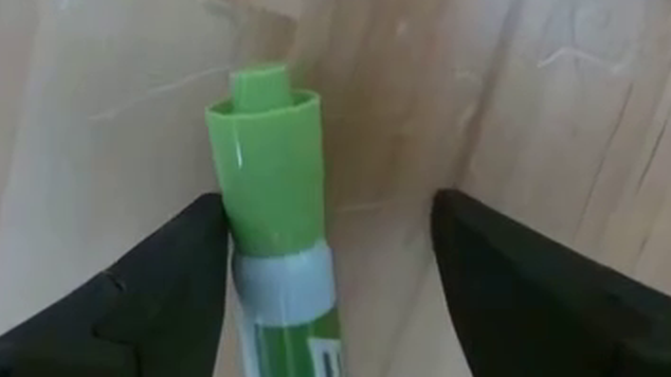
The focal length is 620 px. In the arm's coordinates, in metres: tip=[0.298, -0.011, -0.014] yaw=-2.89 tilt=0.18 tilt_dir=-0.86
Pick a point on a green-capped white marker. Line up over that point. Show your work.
Green-capped white marker: at (283, 260)
Going straight down, the gripper lands at: (330, 212)
Gap right in the image ≈ -0.008 m
Gap up in the image ≈ -0.003 m
Image right, in the arm's axes = (cos(yaw), sin(yaw)) = (cos(-2.89), sin(-2.89)) = (-0.969, -0.249)
Image up, in the arm's axes = (-sin(yaw), cos(yaw)) = (0.249, -0.969)
Move = gap right · image right + gap up · image up = -0.008 · (-0.969, -0.249) + (-0.003) · (0.249, -0.969) = (0.007, 0.005) m
Goal = tip + move = (0.298, -0.011) + (0.007, 0.005) = (0.305, -0.006) m
Distance to move = √(0.007² + 0.005²) = 0.009 m
Lined up to begin with (within 0.02 m)? 0.009 < 0.02, so yes
